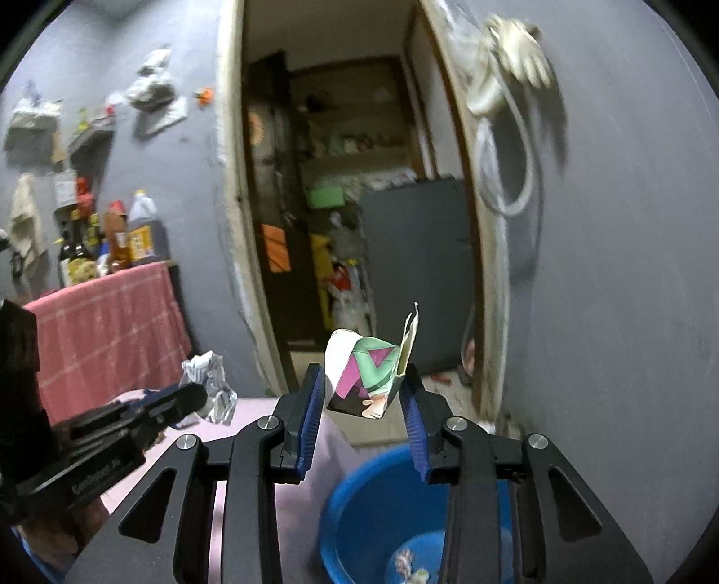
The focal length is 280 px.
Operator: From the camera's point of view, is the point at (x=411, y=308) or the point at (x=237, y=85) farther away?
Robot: point at (x=411, y=308)
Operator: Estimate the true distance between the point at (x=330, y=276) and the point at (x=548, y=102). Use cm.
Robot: 147.3
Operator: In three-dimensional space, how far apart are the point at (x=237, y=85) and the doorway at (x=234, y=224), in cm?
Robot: 49.3
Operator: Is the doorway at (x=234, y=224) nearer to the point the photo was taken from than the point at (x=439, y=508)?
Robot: No
